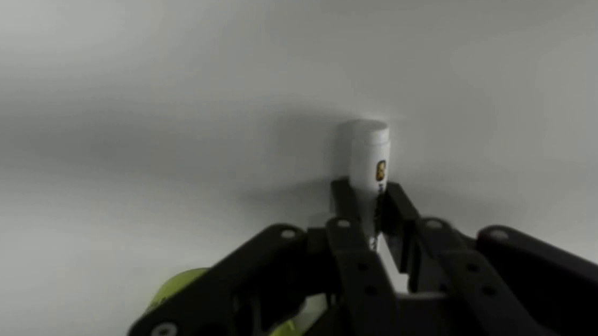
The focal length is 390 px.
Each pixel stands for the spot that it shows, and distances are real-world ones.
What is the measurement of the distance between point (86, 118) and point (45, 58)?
0.029 meters

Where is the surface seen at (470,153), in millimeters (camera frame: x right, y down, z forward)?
(71, -6, 163)

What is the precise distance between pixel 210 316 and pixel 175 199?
11.1 cm

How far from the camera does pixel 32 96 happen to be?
17.2 cm

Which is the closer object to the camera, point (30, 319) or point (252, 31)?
point (252, 31)

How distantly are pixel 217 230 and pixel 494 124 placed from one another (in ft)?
0.440

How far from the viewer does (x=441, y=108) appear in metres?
0.155

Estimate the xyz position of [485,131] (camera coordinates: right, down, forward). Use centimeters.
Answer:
(7.5, -1.5, 15.8)

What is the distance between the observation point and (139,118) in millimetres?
171

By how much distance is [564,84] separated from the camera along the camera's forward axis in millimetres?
146

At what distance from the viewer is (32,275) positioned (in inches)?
8.90

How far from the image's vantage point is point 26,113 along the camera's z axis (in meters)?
0.176

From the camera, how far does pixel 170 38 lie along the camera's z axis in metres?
0.153

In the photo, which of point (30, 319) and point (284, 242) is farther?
point (30, 319)

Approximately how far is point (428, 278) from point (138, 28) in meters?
0.138

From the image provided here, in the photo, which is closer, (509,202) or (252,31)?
(252,31)

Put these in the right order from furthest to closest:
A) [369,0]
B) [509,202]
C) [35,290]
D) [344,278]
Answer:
[35,290], [509,202], [369,0], [344,278]

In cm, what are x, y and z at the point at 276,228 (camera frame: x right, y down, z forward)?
(-0.7, 1.9, 12.2)

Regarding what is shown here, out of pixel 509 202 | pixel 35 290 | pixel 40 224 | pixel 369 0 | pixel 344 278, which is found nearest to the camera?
pixel 344 278

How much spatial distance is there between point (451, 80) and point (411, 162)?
3.7cm

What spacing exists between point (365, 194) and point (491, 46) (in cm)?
7.3

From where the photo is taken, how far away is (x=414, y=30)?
0.469ft

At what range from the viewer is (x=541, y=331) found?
75 millimetres
